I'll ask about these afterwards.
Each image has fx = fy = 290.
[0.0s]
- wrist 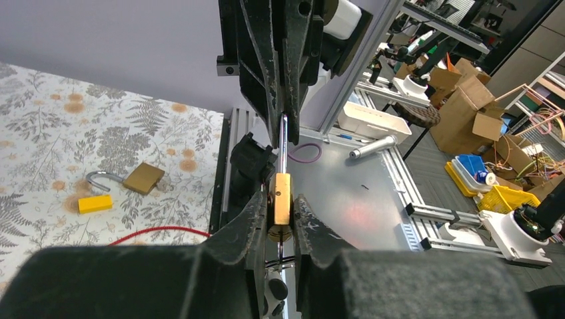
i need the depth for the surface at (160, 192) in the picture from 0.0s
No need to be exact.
585 mm
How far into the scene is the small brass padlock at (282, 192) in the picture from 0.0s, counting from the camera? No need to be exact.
135 mm
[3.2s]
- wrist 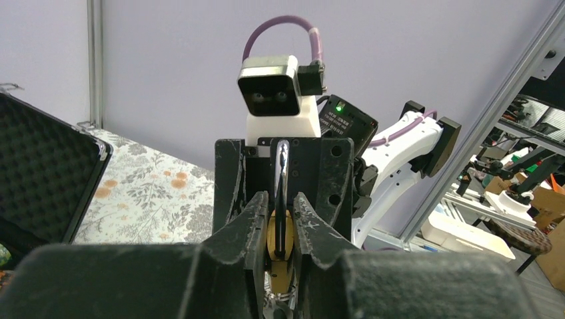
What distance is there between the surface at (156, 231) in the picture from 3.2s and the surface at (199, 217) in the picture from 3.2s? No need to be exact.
103 mm
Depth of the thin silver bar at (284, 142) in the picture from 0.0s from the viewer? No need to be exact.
156 mm
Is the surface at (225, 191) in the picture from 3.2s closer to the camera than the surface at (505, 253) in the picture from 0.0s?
Yes
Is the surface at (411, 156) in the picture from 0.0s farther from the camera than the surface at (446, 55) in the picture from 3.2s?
Yes
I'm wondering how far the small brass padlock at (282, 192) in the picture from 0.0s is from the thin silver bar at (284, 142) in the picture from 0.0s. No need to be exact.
32 mm
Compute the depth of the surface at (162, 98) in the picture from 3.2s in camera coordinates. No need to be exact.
841 mm
